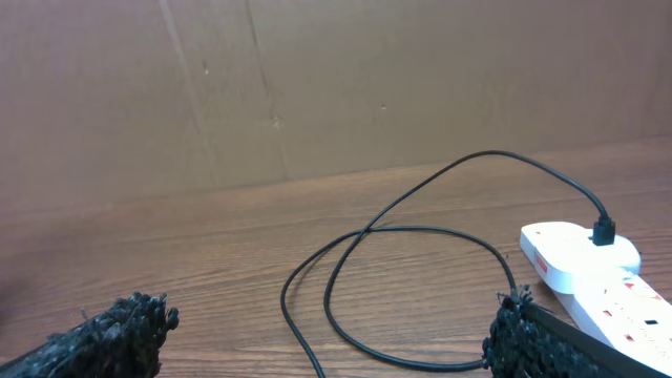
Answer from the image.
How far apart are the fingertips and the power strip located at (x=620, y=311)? 27.8 centimetres
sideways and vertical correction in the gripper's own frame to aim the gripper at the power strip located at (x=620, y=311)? 21.7 centimetres right, 12.1 centimetres down
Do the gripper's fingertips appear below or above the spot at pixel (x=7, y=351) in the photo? Above
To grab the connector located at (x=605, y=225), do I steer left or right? Right
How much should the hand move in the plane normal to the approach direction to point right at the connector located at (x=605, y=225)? 21.5 centimetres right, 6.7 centimetres down
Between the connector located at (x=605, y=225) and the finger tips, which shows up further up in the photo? The connector located at (x=605, y=225)
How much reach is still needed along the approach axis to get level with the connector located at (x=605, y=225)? 16.1 centimetres
